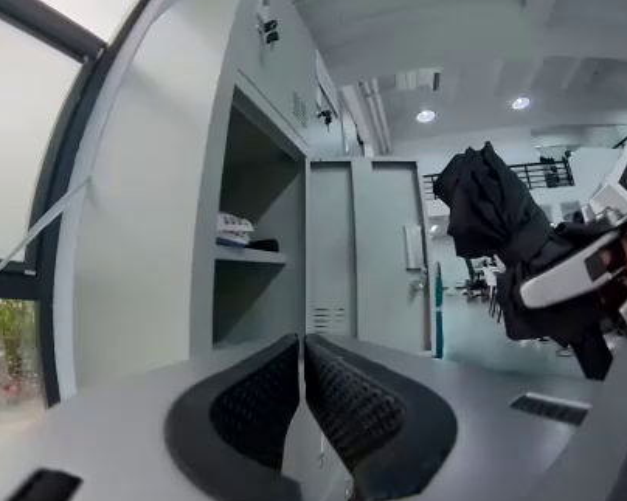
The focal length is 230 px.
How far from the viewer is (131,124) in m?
0.316

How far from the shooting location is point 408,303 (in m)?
0.458

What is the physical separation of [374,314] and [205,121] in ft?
1.398

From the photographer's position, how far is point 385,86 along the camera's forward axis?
4237 mm

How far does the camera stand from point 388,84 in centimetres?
415.9

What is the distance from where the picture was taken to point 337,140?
729 millimetres

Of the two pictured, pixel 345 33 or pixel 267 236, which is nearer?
pixel 267 236

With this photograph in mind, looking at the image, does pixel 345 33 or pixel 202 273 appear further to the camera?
pixel 345 33

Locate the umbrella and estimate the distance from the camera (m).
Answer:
(497,227), 0.174 m

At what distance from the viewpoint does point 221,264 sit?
56.0 cm

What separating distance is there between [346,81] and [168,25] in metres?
1.661

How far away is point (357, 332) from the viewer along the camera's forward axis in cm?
44.6

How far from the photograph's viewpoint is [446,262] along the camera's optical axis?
511.7 cm

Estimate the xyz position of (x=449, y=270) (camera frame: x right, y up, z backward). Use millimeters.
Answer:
(3124, -515, -5067)

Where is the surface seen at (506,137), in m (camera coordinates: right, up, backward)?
(4.712, 2.566, -4.375)

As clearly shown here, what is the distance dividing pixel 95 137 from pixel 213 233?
0.552 metres

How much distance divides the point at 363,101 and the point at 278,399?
19.832 ft

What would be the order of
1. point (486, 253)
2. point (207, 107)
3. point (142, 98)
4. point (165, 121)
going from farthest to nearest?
1. point (142, 98)
2. point (165, 121)
3. point (207, 107)
4. point (486, 253)
